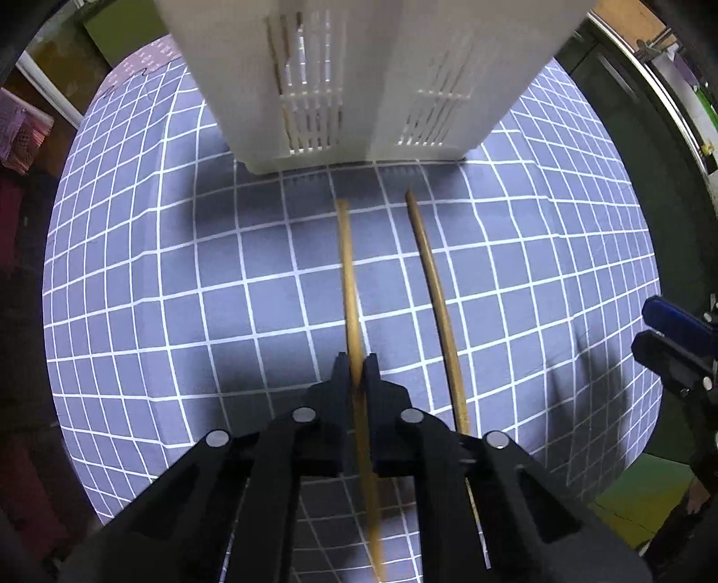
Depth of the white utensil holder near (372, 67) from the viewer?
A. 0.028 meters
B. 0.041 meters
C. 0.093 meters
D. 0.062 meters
D. 0.062 meters

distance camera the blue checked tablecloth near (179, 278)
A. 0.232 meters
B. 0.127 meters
B. 0.127 meters

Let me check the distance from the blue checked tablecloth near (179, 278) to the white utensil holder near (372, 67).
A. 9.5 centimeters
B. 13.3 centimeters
B. 13.3 centimeters

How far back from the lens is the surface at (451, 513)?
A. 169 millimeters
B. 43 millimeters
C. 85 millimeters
B. 43 millimeters

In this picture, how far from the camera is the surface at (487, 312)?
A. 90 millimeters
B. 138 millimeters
B. 138 millimeters

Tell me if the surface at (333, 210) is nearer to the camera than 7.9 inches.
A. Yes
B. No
A. Yes

